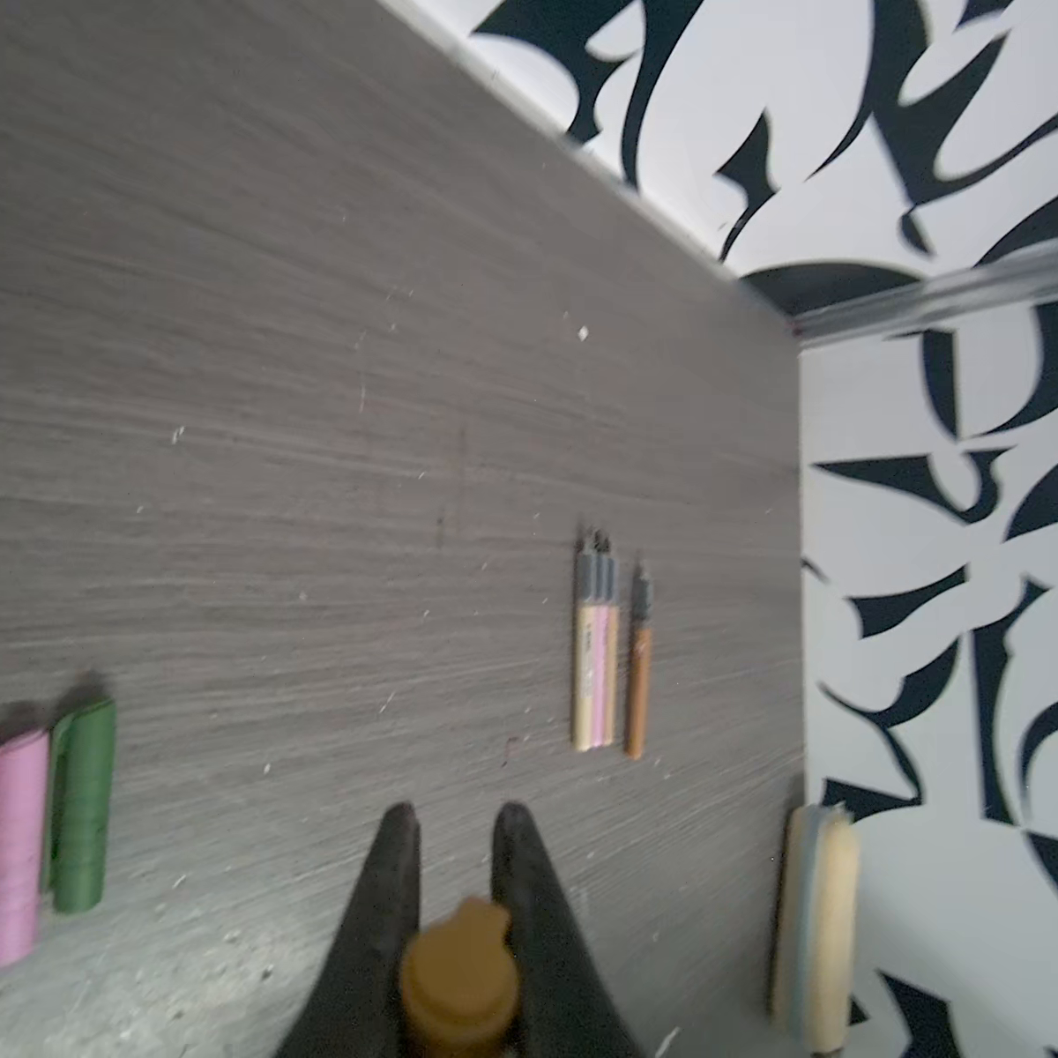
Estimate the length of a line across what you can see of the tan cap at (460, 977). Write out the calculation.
Physical span ≈ 1.3 cm
Edge pixels: (398, 977), (519, 977)
Apparent span = 519 - 398 = 121 px
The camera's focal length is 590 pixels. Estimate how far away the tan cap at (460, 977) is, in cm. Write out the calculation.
Depth = focal length * physical span / apparent span = 590 * 1.3 / 121 = 6.3 cm
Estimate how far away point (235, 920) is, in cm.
22.3
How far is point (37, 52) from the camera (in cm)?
19.5
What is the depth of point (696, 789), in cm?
45.9
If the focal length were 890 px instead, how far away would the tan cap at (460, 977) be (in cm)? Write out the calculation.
Depth = focal length * physical span / apparent span = 890 * 1.3 / 121 = 9.6 cm
